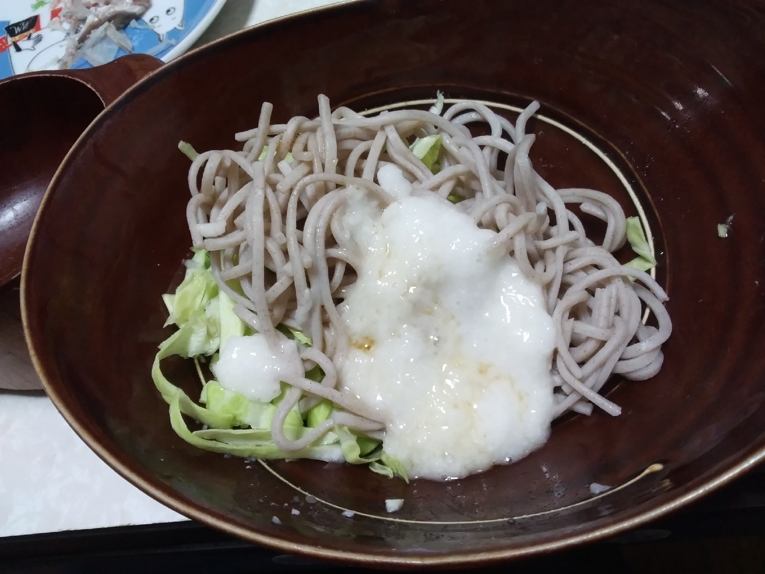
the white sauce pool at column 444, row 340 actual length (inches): 3
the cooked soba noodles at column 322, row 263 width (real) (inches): 4
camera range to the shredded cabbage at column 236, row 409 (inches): 8
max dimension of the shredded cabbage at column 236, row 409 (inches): 3
